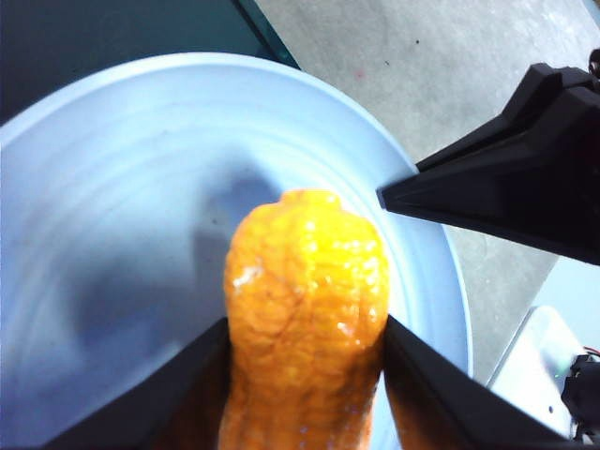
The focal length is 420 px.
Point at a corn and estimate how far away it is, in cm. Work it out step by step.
Position in the image: (305, 310)
Edges: (228, 317), (385, 324)
Span in the image = sqrt((385 - 228)**2 + (324 - 317)**2) = 157 px
Real span ~ 3.8 cm
Depth = focal length * real span / span in the image = 420 * 3.8 / 157 = 10.2 cm
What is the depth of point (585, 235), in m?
0.151
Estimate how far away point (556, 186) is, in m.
0.147
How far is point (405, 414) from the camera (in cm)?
9.7
